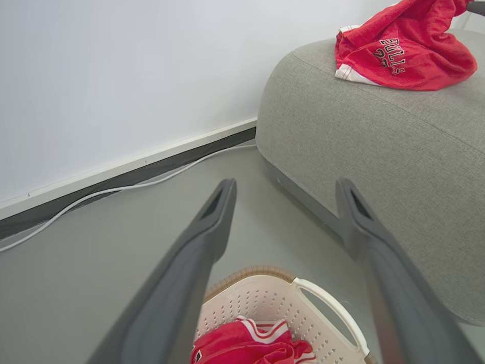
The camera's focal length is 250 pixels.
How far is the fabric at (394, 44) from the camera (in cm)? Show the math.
True span ≈ 16.7 cm
Edges: (336, 44), (462, 44)
Span in the image = 462 - 336 = 126 px
Depth = focal length * true span / span in the image = 250 * 16.7 / 126 = 33.1 cm
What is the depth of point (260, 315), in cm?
33.5
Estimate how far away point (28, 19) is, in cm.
27.6
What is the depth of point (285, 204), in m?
0.544
